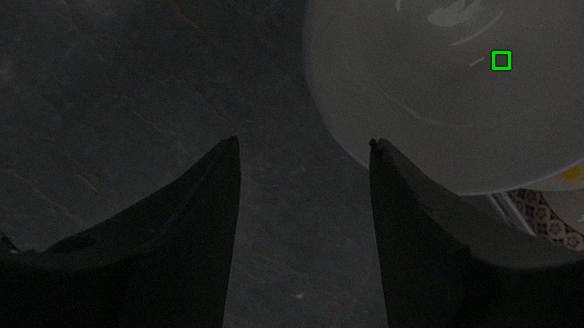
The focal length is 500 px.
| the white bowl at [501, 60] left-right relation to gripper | Right |
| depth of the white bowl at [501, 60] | 18 centimeters |
